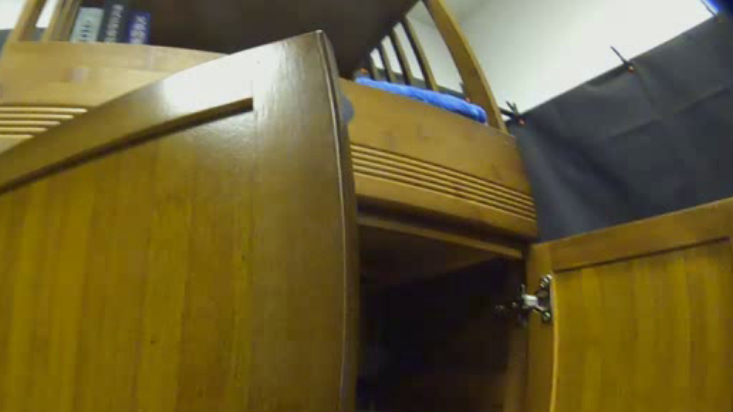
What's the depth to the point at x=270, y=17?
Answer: 81.4 centimetres
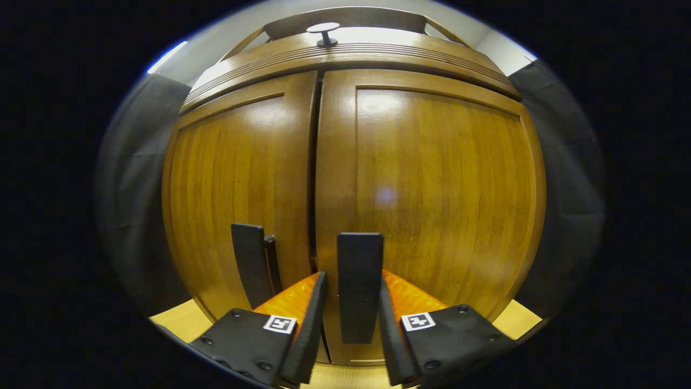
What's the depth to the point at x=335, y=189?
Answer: 13.6 centimetres
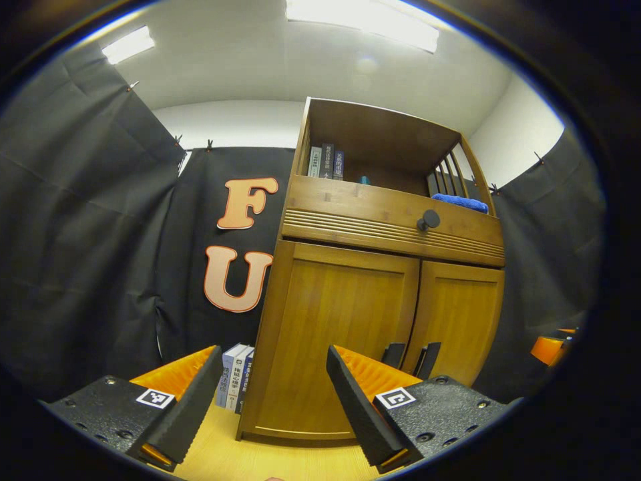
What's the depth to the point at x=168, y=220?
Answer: 82.0 centimetres
